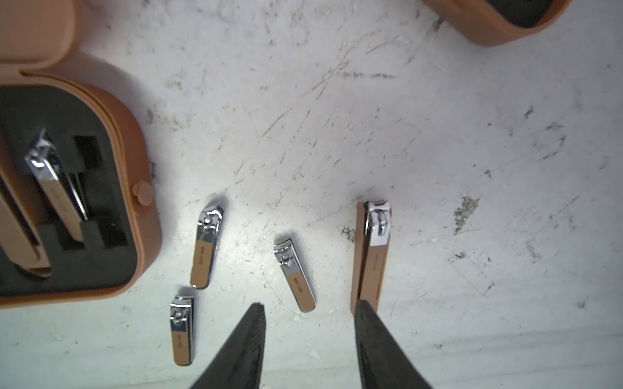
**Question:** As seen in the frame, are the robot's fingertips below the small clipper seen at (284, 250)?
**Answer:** yes

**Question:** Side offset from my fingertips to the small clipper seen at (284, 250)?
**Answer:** left: 1.6 centimetres

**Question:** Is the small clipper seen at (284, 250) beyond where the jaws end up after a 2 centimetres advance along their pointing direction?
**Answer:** yes

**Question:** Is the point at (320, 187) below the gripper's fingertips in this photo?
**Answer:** no

